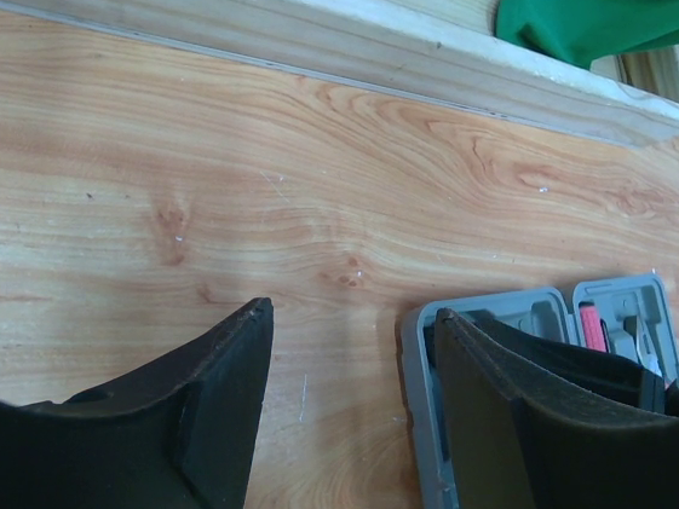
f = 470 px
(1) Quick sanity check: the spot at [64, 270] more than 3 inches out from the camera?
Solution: Yes.
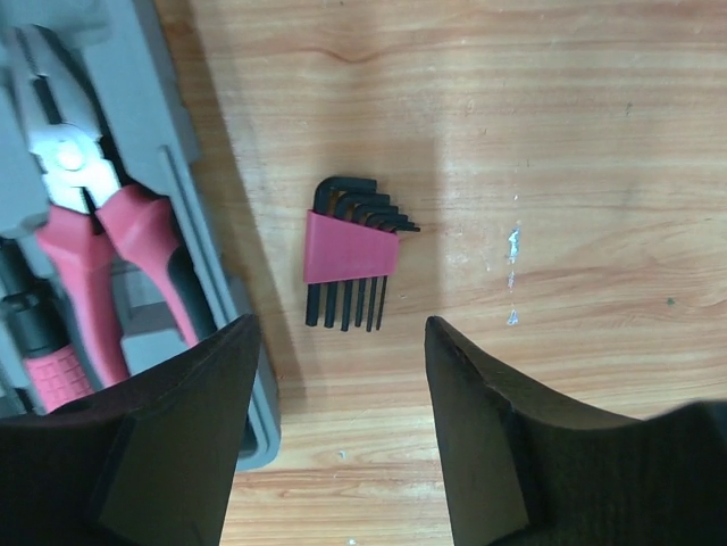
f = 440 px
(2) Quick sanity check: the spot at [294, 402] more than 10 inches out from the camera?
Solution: No.
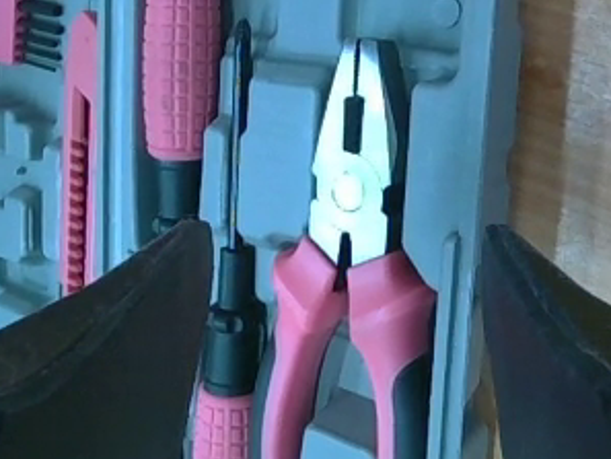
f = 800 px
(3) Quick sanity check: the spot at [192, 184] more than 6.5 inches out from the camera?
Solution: Yes.
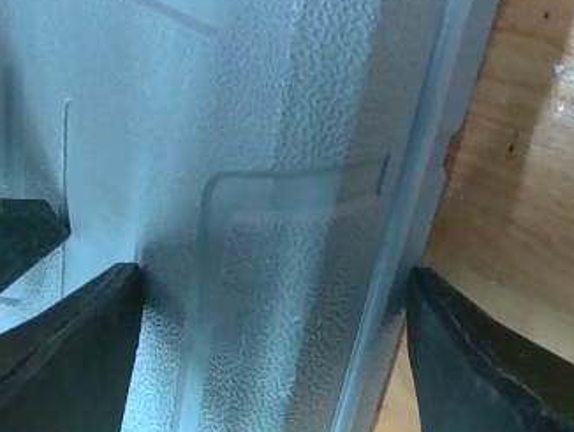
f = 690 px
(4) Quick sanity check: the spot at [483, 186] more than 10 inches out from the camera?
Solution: No.
